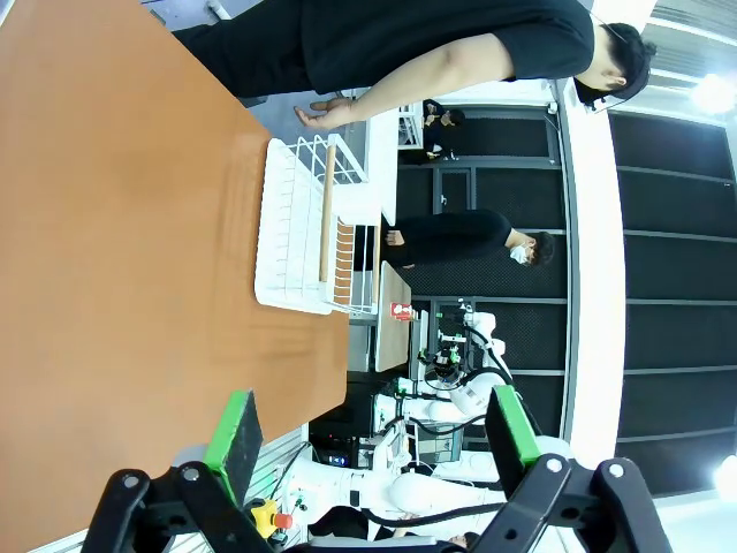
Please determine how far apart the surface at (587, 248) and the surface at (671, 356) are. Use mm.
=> 1846 millimetres
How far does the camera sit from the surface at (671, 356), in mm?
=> 4294 millimetres
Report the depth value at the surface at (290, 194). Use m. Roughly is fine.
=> 0.81 metres
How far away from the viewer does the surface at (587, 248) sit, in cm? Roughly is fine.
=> 462 centimetres
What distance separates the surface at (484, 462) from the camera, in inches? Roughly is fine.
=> 170 inches
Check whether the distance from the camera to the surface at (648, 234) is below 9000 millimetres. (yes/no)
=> Yes
